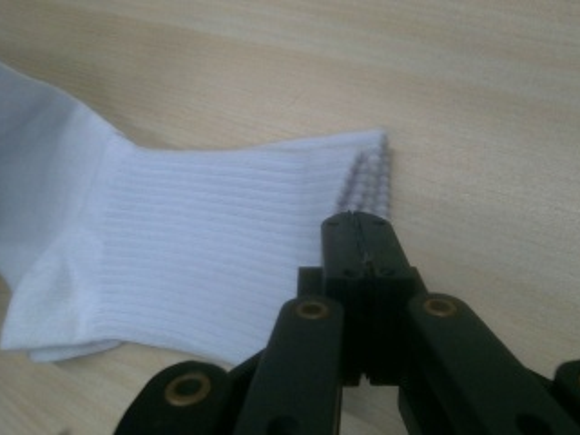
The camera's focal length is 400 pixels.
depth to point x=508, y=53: 0.123 m
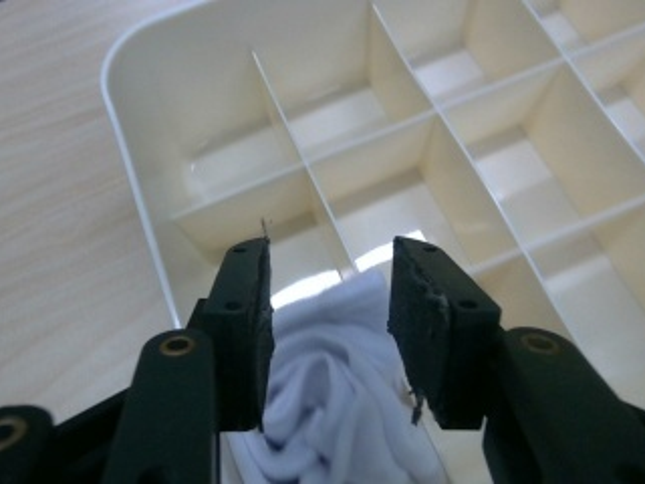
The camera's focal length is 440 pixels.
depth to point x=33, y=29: 0.259 m
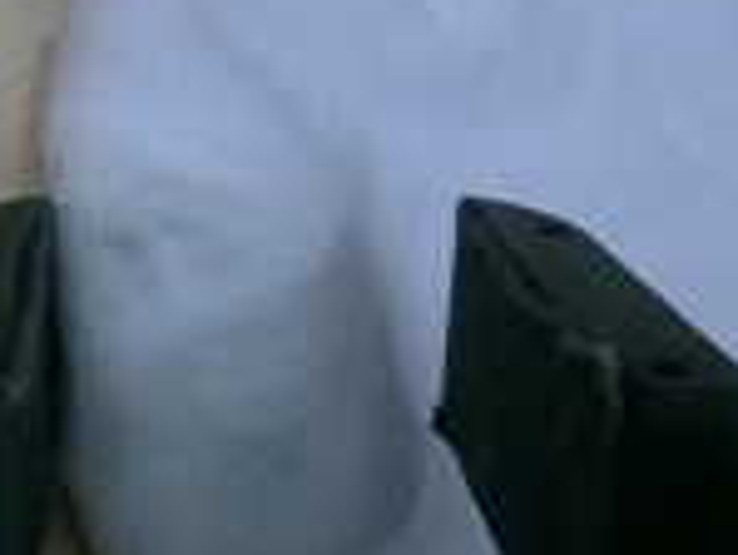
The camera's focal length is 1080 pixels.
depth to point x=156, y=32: 0.100 m
